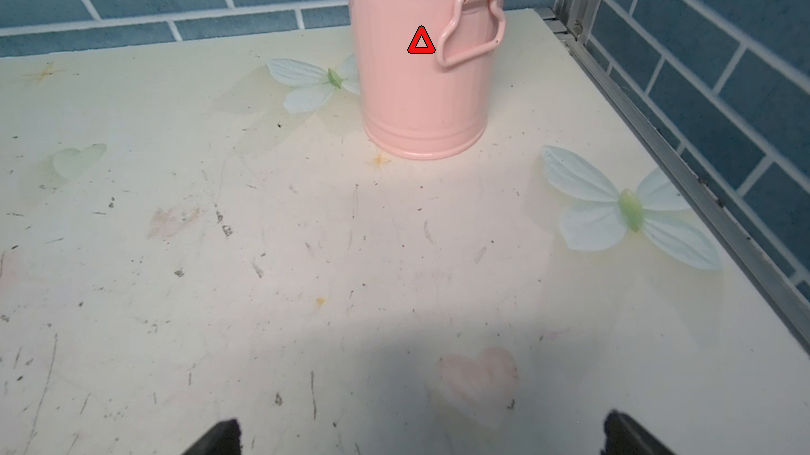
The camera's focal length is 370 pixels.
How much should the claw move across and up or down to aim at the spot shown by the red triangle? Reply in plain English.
Move 0.003 metres right and 0.081 metres up to align with the spot shown by the red triangle.
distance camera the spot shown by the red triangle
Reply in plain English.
Close to 0.191 metres.
